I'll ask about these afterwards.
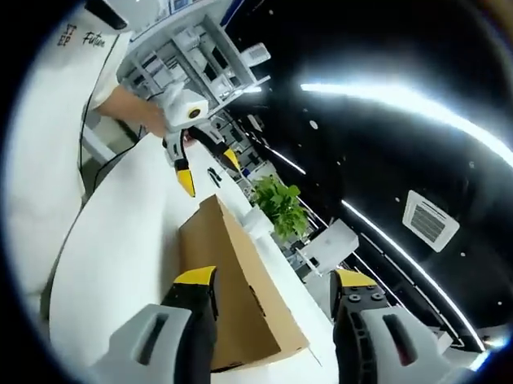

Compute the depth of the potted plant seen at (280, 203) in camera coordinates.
Roughly 2.6 feet
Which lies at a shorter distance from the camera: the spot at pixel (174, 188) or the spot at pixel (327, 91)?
The spot at pixel (174, 188)
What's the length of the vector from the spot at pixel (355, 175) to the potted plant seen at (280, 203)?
Roughly 9.6 feet
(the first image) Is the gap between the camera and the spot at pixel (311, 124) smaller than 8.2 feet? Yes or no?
No
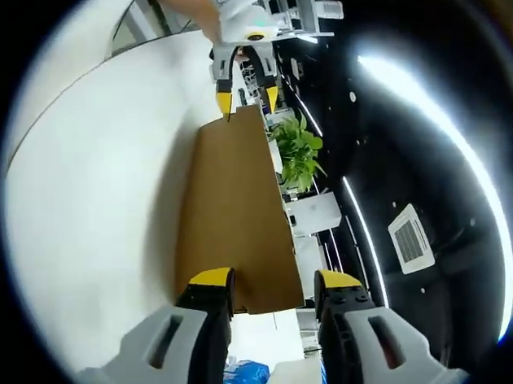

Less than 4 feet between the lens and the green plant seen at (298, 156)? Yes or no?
Yes
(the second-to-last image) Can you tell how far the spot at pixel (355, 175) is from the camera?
Roughly 9.9 feet
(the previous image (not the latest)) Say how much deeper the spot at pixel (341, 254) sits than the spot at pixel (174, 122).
Roughly 14.4 feet
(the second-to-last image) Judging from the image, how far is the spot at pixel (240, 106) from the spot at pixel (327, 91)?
Roughly 12.5 feet
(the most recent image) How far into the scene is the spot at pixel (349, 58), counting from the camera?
Roughly 6.8 feet
